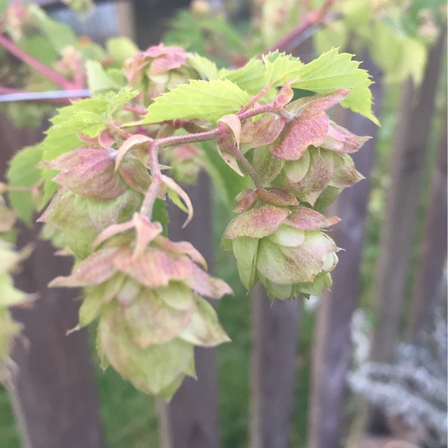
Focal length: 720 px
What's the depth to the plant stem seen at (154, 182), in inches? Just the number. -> 6.0
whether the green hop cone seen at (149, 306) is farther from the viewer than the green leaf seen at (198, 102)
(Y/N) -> N
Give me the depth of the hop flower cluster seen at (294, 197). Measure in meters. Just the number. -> 0.168
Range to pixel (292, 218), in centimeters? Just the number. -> 16.6
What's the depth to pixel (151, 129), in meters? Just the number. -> 0.192
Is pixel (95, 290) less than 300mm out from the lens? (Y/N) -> Y
